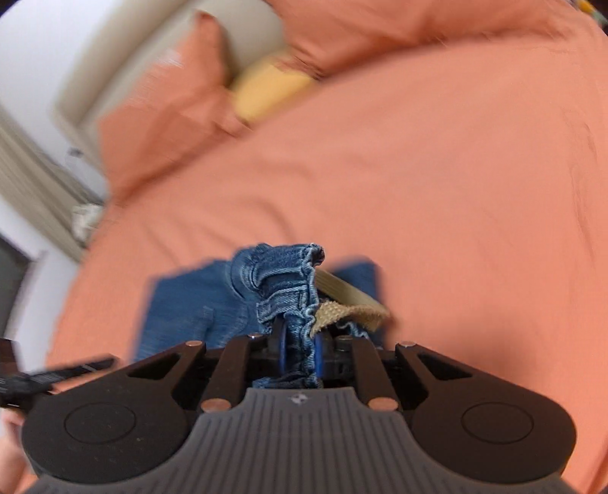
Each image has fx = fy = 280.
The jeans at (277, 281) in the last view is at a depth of 14.1 cm.
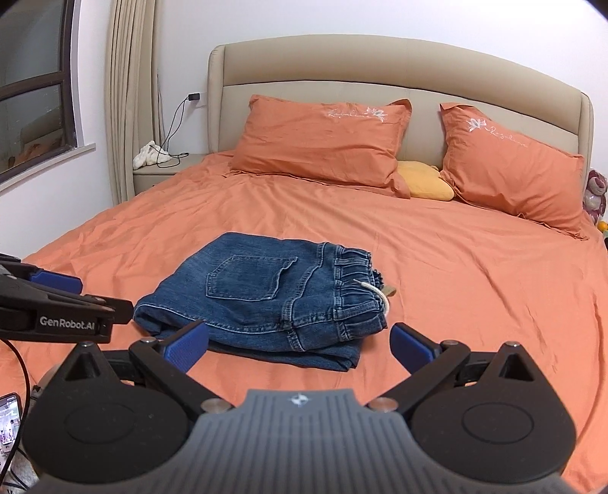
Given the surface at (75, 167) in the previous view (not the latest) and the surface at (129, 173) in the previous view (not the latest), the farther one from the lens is the surface at (75, 167) in the previous view (not the latest).
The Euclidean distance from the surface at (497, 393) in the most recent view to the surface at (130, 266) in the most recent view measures 56.3 cm.
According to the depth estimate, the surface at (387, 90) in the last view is 100.7 cm from the camera.
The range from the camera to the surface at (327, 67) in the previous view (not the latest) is 49.8 cm.
